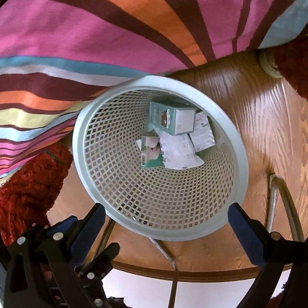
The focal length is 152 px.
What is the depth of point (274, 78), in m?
0.26
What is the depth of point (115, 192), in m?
0.28
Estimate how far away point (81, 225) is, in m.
0.07
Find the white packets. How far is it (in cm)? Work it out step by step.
Position in the image: (179, 153)
Edges: (162, 152), (194, 146)
Size in the image = sqrt((194 - 162)**2 + (152 - 146)**2) = 33 px
Real size ~ 7.2 cm
Distance from the camera = focal length * real size / size in the image = 152 * 7.2 / 33 = 33.2 cm
